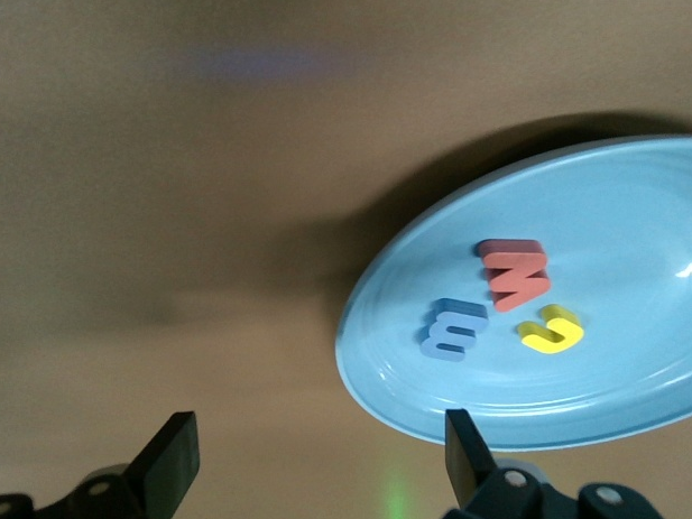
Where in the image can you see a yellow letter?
(550, 331)

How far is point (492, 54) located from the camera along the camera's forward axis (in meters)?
0.126

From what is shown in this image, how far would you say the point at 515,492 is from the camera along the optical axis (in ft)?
0.326

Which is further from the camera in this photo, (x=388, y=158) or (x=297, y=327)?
(x=297, y=327)

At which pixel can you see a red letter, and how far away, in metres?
[513,274], 0.174 metres

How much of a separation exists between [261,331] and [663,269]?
182 millimetres

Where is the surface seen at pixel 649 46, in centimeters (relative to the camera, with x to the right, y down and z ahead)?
(8.8, -6.2, 12.3)

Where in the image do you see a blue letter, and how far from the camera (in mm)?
[455, 328], 201 mm

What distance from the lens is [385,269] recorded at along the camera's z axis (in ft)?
0.500

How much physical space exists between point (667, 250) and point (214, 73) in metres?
0.181

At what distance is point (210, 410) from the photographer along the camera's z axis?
0.275 metres

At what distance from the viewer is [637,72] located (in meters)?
0.128

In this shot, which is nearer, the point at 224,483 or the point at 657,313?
the point at 657,313

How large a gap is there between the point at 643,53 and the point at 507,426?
199 millimetres

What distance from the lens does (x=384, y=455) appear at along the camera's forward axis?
319mm

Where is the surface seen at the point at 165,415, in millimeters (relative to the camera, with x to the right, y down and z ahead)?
(-117, 101, 281)

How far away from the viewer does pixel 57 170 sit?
15.6 centimetres

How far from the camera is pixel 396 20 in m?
0.121

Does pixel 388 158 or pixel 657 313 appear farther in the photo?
pixel 657 313

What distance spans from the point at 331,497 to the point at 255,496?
0.067 m
